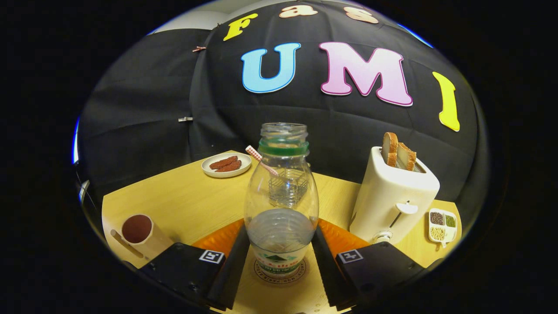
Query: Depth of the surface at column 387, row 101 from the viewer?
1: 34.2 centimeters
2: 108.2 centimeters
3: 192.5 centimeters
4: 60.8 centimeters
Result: 1: 34.2 centimeters
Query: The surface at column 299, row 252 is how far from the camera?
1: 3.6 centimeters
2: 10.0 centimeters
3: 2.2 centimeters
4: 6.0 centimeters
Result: 2: 10.0 centimeters
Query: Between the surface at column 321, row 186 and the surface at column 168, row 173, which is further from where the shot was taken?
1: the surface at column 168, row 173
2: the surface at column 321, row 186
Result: 1: the surface at column 168, row 173
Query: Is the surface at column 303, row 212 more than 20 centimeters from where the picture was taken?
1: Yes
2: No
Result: 2: No
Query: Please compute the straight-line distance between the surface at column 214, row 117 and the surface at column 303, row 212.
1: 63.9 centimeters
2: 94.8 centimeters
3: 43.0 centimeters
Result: 2: 94.8 centimeters
